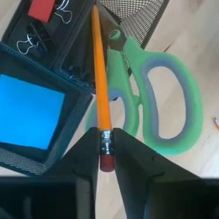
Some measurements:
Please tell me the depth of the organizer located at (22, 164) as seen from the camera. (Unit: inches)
8.1
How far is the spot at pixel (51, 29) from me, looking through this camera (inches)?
8.0
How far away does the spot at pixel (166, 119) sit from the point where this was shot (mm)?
310
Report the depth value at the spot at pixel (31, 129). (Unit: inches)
8.8
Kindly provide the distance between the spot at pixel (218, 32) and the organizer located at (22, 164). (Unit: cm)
33.8
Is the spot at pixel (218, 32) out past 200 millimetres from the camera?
Yes.
